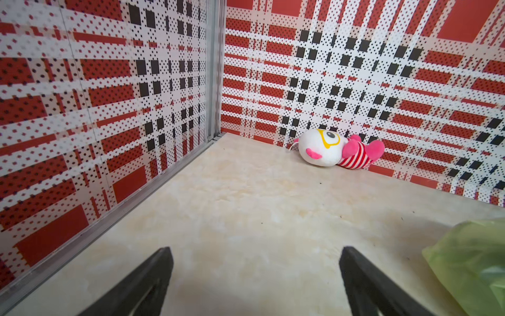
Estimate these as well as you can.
Must the end effector translate rightward to align with the plastic bag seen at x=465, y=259? Answer yes or no.
yes
Forward distance along the tool axis, fingertips to the plastic bag? Tell me briefly.
Something like 2.6 inches.
For the plastic bag, give the up-or-down offset from the gripper's boresight in the wrist image. Tell me briefly.
3.8 inches down in the tool frame.
